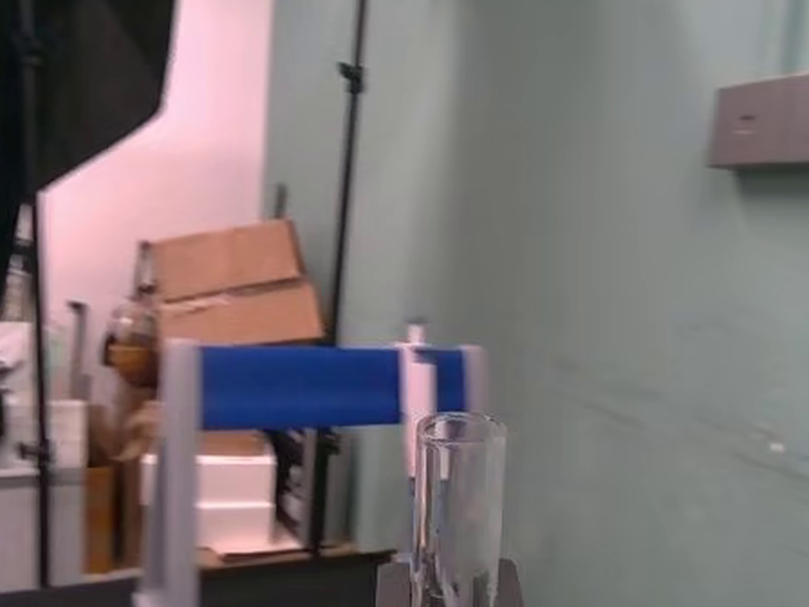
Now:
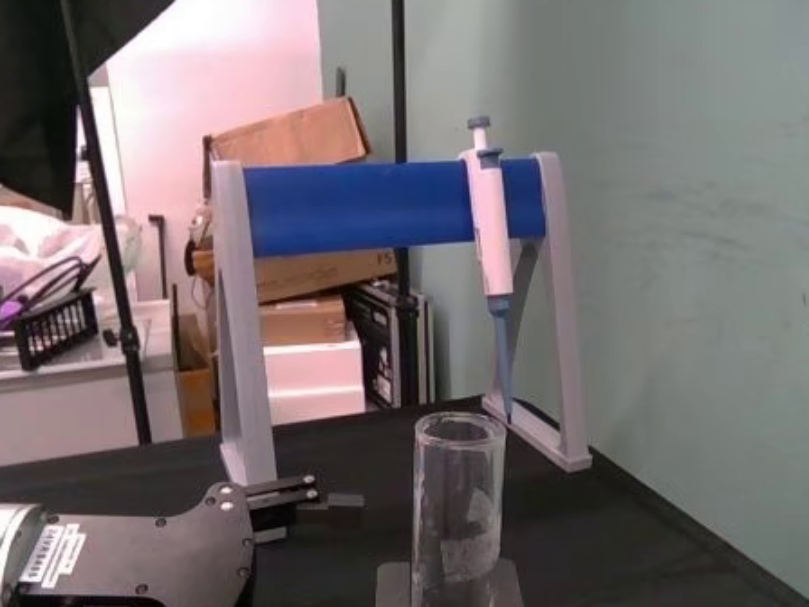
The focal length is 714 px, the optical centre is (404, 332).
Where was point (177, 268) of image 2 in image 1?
[92, 357]
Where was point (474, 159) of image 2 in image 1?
[407, 352]
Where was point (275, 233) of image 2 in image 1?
[224, 408]
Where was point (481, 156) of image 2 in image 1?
[414, 351]
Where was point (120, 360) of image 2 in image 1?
[27, 472]
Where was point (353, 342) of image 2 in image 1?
[267, 457]
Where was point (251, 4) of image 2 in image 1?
[202, 113]
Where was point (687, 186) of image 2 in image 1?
[592, 364]
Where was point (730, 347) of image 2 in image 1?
[622, 516]
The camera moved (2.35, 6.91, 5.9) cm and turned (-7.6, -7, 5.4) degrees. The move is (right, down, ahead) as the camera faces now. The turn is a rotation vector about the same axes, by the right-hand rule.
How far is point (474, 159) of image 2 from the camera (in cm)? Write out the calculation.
Same point in image 1: (407, 352)
Lens distortion: small
Without the rotation = (407, 352) rotated by (7.6, 7, -5.4) degrees = (492, 252)
Disparity in y = 252 - 159 = 93 px
Pixels from centre = 252 - 332 = -80 px
Depth = (focal length × move down - pixels from centre × move ahead) / disparity = (714 × 6.91 - (-80) × 5.9) / 93 = (4933.74 - (-472)) / 93 = 5405.74 / 93 = 58.1 cm
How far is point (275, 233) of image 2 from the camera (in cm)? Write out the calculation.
Same point in image 1: (224, 408)
Lens distortion: small
Without the rotation = (224, 408) rotated by (7.6, 7, -5.4) degrees = (319, 324)
Disparity in y = 324 - 233 = 91 px
Pixels from centre = 324 - 332 = -8 px
Depth = (focal length × move down - pixels from centre × move ahead) / disparity = (714 × 6.91 - (-8) × 5.9) / 91 = (4933.74 - (-47.2)) / 91 = 4980.94 / 91 = 54.7 cm
